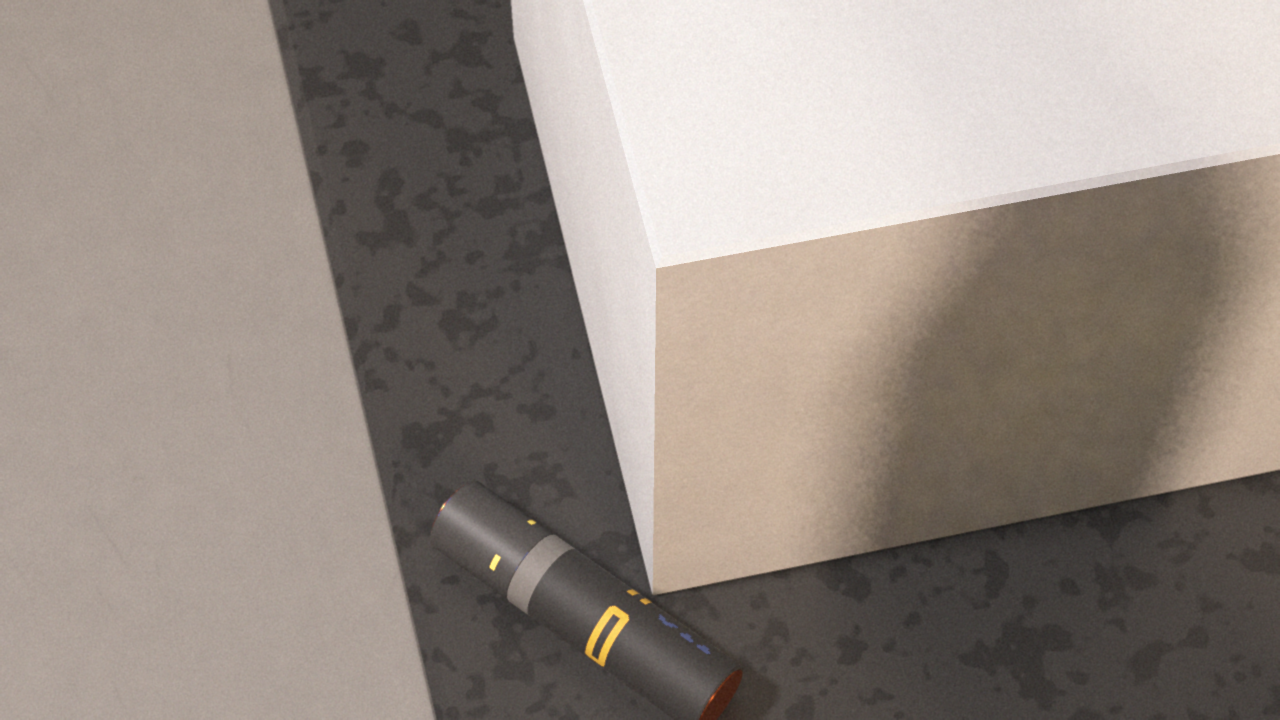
The depth of pixel (1179, 410) exceeds that of pixel (792, 181) by 1.9 inches.
Checking pixel (575, 524) against pixel (286, 198), the farther from the camera turns out to be pixel (286, 198).
The distance from the camera to pixel (599, 198) is 10.6 inches.
The image puts pixel (1180, 15) at a depth of 9.7 inches.
From the viewpoint of this photo, pixel (968, 635) is 11.6 inches away.
